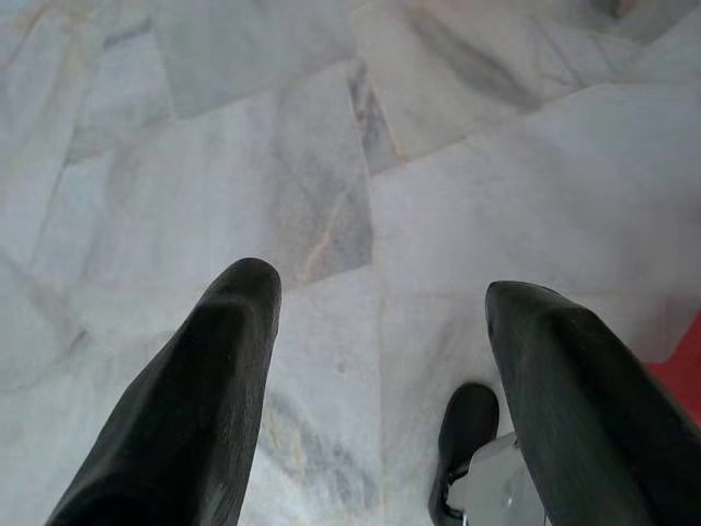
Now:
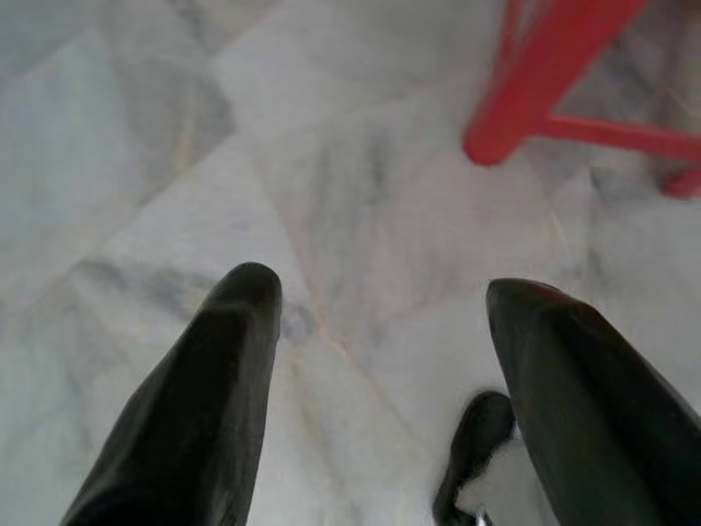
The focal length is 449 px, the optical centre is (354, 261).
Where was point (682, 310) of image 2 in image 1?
out of view
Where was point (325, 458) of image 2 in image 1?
out of view
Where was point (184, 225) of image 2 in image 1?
[284, 341]
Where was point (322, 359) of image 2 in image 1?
out of view
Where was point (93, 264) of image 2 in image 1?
hidden
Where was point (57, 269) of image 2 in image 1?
[152, 329]
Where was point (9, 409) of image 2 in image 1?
[63, 443]
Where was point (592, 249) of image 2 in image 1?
out of view
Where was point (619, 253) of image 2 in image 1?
out of view
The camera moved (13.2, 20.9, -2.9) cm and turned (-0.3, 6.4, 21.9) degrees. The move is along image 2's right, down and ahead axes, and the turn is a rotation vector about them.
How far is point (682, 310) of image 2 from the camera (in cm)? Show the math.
In image 1: out of view, so can't triangulate
Depth ≈ 60.9 cm
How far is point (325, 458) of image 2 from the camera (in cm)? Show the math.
In image 1: out of view, so can't triangulate
Depth ≈ 60.4 cm
